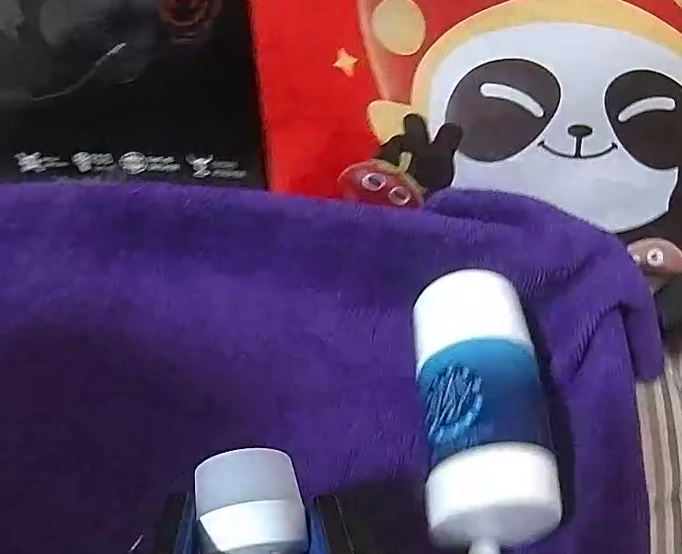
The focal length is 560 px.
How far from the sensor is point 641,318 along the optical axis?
0.539 feet

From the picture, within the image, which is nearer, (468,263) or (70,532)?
(70,532)

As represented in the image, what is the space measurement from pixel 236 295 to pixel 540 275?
107 millimetres

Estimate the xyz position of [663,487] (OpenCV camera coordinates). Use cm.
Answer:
(11.5, 6.6, 15.9)

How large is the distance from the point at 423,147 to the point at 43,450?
0.166 meters

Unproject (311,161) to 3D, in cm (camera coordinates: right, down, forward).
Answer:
(-1.1, -4.5, 21.3)

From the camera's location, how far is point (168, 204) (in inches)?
7.76

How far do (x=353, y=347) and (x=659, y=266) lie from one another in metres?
0.134

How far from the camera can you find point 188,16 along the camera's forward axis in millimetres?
194

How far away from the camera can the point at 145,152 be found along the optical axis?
243mm

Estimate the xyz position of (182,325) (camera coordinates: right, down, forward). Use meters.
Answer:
(-0.056, 0.017, 0.192)

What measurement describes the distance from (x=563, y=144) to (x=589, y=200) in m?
0.025

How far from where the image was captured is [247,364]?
182 millimetres

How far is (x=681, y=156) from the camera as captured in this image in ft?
0.571

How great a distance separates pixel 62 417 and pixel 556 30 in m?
0.206

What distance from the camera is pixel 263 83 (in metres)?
0.199

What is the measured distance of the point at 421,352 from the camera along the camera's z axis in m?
0.164

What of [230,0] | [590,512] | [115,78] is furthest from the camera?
[115,78]

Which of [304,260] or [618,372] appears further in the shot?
[304,260]

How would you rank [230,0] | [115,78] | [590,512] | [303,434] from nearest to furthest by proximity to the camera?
[590,512] → [303,434] → [230,0] → [115,78]

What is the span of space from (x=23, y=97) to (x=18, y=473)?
0.177m

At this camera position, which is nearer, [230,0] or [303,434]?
[303,434]

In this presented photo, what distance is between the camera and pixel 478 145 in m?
0.188
